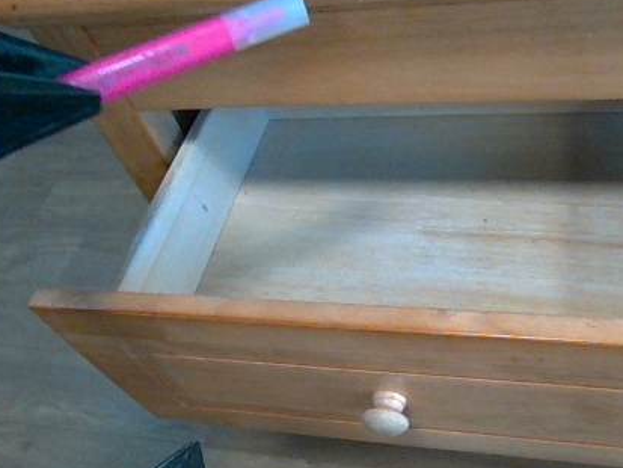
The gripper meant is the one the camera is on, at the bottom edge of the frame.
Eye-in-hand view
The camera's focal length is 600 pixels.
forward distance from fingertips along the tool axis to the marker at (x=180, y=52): 16 centimeters
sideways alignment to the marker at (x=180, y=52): left: 8 centimeters
